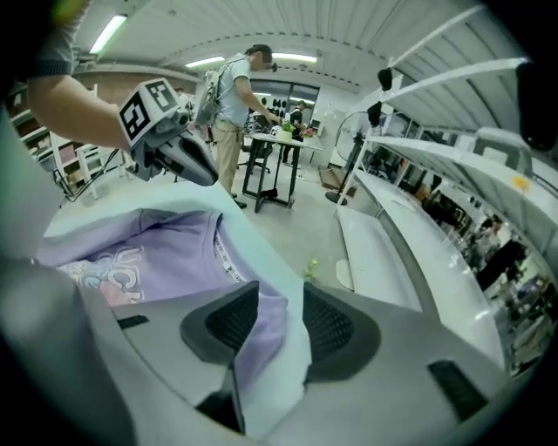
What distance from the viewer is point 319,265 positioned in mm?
1006

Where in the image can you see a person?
(231,96)

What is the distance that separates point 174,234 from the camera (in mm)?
168

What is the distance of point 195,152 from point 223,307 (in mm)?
254

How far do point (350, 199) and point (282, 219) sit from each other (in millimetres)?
1664

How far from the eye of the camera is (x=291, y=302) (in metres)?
0.146

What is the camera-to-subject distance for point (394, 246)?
1.082 metres

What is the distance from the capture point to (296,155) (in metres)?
1.239

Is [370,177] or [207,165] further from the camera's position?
[370,177]

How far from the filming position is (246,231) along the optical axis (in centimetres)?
22.8

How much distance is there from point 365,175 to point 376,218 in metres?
0.708

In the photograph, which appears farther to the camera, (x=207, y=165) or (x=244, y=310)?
(x=207, y=165)

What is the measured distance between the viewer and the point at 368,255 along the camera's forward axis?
93.1 cm

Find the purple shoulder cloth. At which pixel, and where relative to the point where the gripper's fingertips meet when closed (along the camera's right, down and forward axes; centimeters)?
[261, 322], offset (-1.4, 5.9, 1.4)

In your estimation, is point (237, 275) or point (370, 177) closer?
point (237, 275)

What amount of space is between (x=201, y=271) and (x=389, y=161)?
547.8 centimetres

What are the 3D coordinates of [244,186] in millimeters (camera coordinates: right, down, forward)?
(-458, -408, 1590)

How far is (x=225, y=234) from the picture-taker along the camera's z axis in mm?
208

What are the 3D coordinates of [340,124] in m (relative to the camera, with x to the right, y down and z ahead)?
(1.693, -2.729, 3.094)
